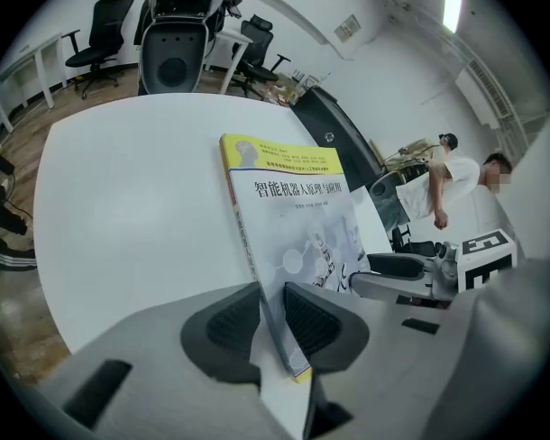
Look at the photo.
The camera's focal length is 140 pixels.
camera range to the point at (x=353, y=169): 25cm
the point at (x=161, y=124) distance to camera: 10cm
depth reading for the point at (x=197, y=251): 10cm
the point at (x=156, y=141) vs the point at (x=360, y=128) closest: the point at (x=156, y=141)
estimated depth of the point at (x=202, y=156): 12cm
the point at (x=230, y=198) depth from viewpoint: 12cm
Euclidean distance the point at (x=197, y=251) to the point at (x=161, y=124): 14cm
